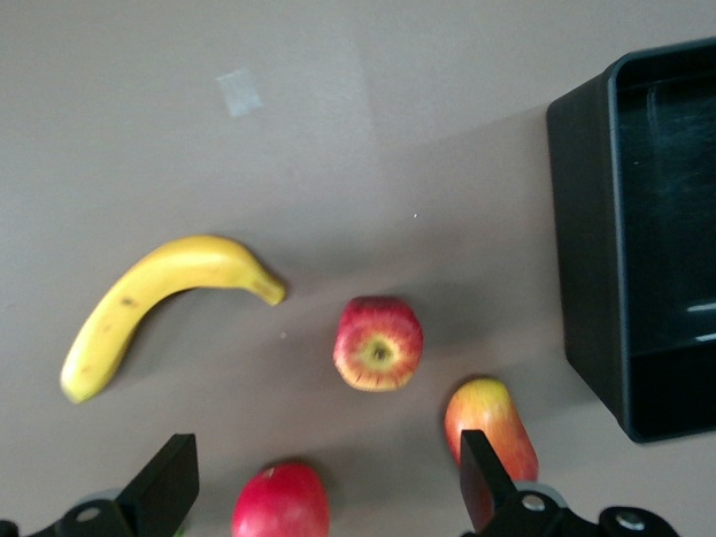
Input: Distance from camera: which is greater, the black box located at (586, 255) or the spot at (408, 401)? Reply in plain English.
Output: Of the two, the black box located at (586, 255) and the spot at (408, 401), the farther is the spot at (408, 401).
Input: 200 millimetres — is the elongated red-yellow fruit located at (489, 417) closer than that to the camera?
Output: No.
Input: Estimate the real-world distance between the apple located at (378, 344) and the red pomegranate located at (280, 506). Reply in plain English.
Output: Going straight from the apple located at (378, 344) to the red pomegranate located at (280, 506) covers 154 millimetres.
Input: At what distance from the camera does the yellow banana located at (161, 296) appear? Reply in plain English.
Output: The depth at the yellow banana located at (161, 296) is 326 millimetres.
